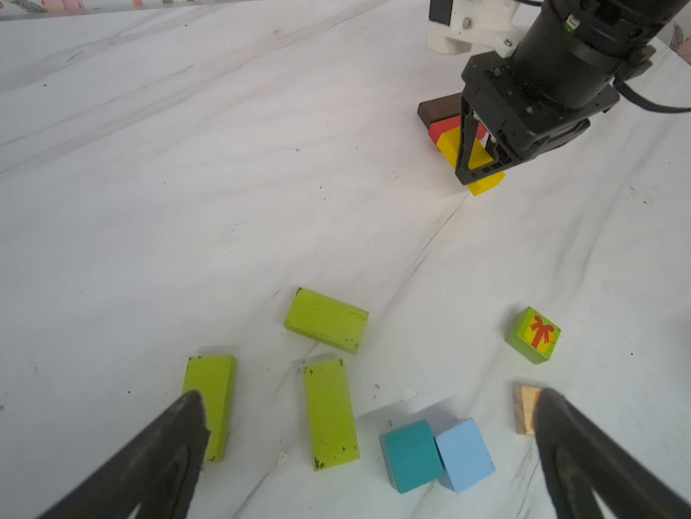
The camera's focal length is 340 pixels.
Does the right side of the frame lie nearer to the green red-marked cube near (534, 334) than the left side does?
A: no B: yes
B: yes
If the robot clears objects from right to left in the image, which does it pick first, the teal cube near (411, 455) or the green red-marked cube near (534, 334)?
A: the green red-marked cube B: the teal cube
A: the green red-marked cube
